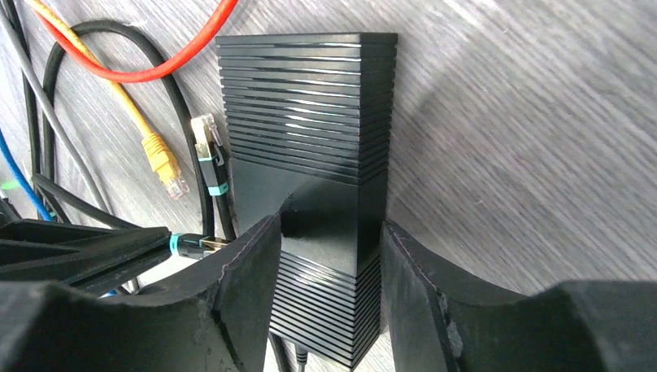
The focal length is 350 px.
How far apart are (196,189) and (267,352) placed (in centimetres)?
11.8

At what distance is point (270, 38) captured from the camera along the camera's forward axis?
0.127m

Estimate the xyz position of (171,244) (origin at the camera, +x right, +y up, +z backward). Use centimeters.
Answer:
(-8.7, -3.3, -19.7)

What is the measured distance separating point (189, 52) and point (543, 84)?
0.501 feet

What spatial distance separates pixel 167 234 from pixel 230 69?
0.351ft

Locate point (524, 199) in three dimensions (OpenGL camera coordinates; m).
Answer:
(0.068, -0.005, -0.120)

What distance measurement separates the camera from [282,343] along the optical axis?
22.1 centimetres

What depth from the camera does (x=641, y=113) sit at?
3.79 inches

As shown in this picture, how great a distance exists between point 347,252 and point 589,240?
0.270 feet

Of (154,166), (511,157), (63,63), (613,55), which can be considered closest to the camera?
(613,55)

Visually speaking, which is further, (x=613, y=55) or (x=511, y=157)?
(x=511, y=157)

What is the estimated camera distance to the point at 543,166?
0.373 feet

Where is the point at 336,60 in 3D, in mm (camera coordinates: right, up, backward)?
(3, 41, -115)

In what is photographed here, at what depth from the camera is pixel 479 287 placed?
0.073m

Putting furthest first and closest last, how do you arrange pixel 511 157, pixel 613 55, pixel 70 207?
pixel 70 207, pixel 511 157, pixel 613 55

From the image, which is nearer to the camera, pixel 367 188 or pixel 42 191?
pixel 367 188

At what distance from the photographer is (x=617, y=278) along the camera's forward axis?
112 millimetres

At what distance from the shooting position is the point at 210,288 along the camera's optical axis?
0.074 meters

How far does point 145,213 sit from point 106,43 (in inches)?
4.75

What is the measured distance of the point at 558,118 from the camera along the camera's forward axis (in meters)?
0.107

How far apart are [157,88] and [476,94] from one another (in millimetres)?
183

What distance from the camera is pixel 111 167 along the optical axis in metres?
0.276

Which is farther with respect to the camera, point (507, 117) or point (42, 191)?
point (42, 191)
